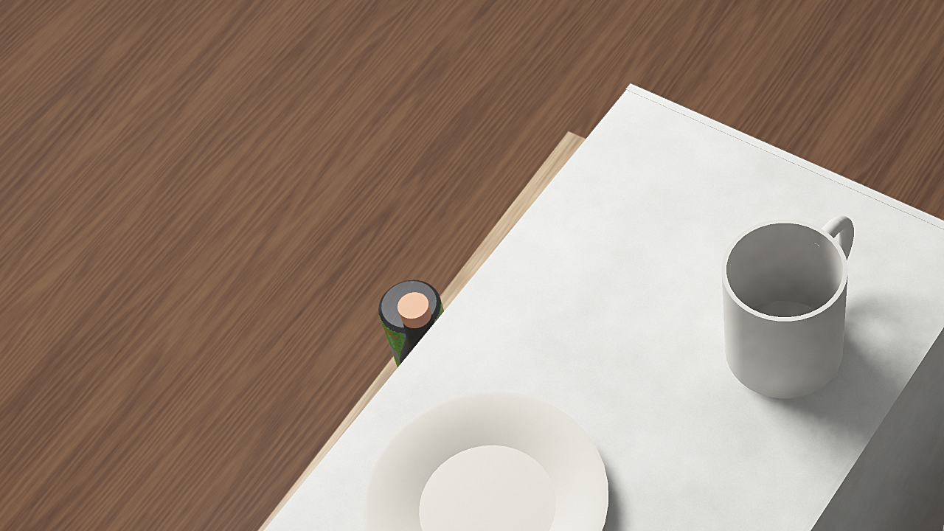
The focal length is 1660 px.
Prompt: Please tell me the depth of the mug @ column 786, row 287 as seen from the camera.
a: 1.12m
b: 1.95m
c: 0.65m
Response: a

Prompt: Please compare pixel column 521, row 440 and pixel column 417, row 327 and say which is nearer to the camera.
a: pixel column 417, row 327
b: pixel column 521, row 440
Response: b

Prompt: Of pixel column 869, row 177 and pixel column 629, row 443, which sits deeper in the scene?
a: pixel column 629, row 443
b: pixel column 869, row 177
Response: b

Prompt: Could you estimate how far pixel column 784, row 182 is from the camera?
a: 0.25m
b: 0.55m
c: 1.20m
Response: c

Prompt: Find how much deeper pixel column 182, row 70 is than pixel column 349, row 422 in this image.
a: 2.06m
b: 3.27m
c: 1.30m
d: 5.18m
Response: c

